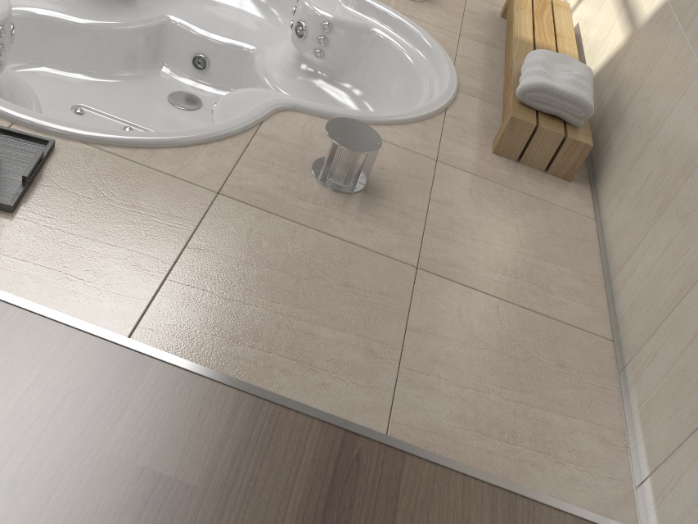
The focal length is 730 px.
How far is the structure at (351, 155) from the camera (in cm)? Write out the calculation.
Opposite edges: (358, 120), (334, 190)
Actual size ~ 18.8 cm
Size in the image = sqrt((358 - 334)**2 + (190 - 120)**2) = 74 px
Depth = focal length * actual size / size in the image = 730 * 18.8 / 74 = 185.5 cm
